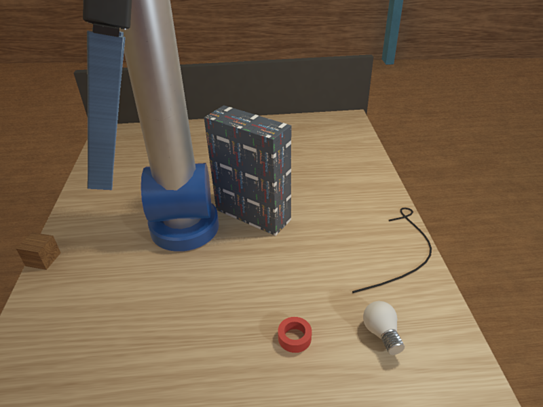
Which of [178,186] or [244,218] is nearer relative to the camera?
[178,186]

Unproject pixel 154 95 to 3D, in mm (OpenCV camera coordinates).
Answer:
(-176, -163, 665)

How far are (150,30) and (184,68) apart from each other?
1.803 ft

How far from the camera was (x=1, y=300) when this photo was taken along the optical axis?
1613 mm

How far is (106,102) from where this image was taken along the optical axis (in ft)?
1.099

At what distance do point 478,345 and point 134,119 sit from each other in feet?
3.265

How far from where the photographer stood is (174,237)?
806 mm

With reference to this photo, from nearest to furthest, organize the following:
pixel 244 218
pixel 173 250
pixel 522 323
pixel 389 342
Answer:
pixel 389 342
pixel 173 250
pixel 244 218
pixel 522 323

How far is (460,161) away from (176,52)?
1.932 m

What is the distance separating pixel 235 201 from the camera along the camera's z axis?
2.839 feet

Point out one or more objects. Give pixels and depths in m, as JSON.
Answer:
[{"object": "cube", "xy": [39, 250], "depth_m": 0.773}, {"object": "box", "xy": [250, 167], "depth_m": 0.787}]

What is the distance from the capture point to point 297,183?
3.236 feet

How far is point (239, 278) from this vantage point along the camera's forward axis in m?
0.770

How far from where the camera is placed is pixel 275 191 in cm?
79.0

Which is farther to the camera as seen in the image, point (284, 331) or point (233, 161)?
point (233, 161)

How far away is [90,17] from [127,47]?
1.118 feet

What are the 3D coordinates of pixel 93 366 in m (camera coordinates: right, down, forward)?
(-0.259, 0.237, 0.643)

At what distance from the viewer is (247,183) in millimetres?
816
